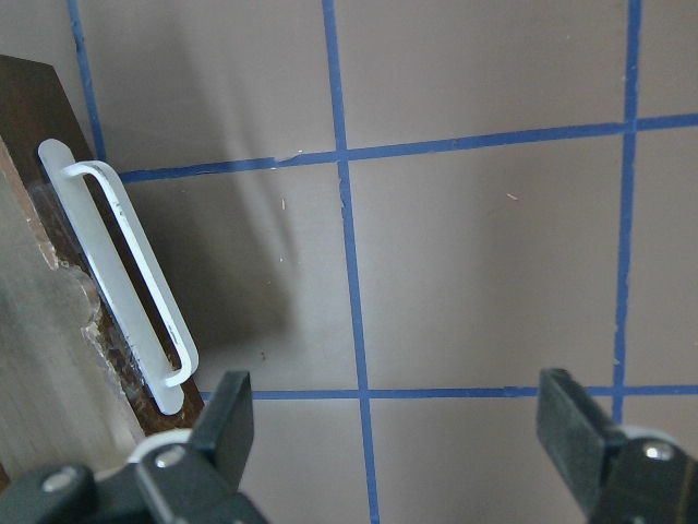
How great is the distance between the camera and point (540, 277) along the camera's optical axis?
0.451 meters

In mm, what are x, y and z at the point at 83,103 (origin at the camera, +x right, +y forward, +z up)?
(-260, 482, 148)

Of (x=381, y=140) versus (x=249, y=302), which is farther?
(x=249, y=302)

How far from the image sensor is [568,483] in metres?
0.126

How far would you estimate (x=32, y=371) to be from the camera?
0.410m

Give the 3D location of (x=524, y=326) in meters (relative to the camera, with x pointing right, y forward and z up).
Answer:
(0.151, 0.465, -0.061)

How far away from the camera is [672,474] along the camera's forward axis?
0.094 m

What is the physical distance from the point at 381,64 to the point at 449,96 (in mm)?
64

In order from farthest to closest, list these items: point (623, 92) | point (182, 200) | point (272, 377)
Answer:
1. point (272, 377)
2. point (182, 200)
3. point (623, 92)

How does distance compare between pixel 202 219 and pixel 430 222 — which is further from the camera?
pixel 202 219

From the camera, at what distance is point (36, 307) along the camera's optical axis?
39.3 cm

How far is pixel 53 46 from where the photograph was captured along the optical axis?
0.473m

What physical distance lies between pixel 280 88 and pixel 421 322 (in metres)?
0.247

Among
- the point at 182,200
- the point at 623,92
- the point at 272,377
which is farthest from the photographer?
the point at 272,377

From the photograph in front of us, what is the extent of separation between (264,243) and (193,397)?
0.156 meters

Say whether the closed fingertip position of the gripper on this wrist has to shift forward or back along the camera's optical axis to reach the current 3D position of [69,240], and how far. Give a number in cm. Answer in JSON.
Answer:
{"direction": "forward", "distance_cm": 16.6}

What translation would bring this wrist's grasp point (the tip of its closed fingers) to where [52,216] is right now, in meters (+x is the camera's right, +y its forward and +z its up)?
(-0.203, 0.161, 0.066)

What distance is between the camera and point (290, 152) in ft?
1.512

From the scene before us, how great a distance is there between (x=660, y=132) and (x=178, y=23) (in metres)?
0.416

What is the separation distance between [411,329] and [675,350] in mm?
232

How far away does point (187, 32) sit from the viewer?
45.0cm

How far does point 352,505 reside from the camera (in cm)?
54.4

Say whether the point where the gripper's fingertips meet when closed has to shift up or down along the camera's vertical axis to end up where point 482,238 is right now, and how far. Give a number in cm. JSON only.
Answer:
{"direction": "up", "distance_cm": 5.8}

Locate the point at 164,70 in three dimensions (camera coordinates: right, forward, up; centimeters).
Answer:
(-17.5, 46.1, 17.2)

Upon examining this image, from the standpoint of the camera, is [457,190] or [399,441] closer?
[457,190]

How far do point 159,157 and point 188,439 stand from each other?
0.422m

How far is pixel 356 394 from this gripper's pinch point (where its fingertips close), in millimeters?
364
